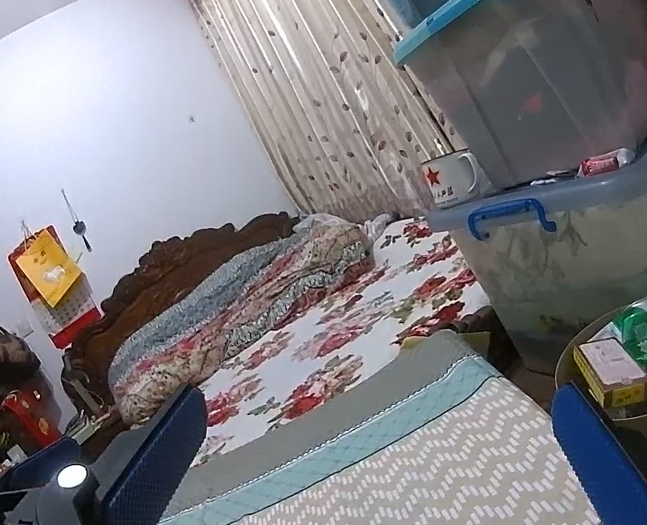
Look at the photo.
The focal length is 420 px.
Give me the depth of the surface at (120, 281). 2.35 metres.
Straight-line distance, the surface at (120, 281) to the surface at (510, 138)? 2.33 metres.
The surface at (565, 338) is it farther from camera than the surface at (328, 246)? No.
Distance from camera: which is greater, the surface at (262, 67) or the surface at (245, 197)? The surface at (245, 197).
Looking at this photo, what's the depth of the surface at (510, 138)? 0.60 metres.
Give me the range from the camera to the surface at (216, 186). 2.66 metres.
